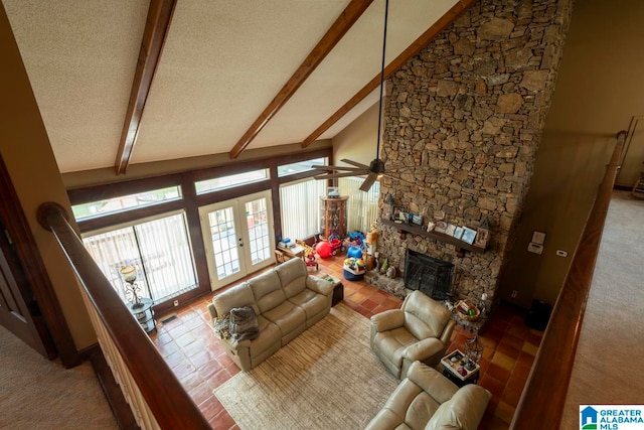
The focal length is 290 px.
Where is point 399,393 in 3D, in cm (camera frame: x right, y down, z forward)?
(90, 205, 338)

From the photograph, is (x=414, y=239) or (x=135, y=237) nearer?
(x=135, y=237)

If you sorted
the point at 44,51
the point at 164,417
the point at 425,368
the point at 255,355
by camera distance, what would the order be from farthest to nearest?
the point at 255,355
the point at 425,368
the point at 44,51
the point at 164,417

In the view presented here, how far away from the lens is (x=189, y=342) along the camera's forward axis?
15.9 feet

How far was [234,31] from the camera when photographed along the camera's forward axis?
288 centimetres

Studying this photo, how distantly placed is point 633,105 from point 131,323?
5.95 metres

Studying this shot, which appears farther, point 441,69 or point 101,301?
point 441,69

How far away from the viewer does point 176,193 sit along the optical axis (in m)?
5.20

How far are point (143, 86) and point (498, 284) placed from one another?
597 cm

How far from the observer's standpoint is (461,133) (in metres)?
4.69

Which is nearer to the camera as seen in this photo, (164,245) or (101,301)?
(101,301)

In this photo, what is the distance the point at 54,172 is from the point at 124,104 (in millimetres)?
2020

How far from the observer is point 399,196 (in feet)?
19.0

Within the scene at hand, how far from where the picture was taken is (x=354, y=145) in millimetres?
7312

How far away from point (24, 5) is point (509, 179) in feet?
17.8

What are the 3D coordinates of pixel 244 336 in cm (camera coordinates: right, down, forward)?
(-109, 170, 411)

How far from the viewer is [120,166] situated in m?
4.22

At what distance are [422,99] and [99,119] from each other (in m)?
4.59

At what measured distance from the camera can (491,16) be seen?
398 centimetres

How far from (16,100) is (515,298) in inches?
274

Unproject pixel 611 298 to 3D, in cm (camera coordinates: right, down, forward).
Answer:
(179, 52, 182)

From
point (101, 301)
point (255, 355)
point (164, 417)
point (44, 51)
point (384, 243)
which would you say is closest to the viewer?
point (164, 417)

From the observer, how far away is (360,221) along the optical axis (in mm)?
7852
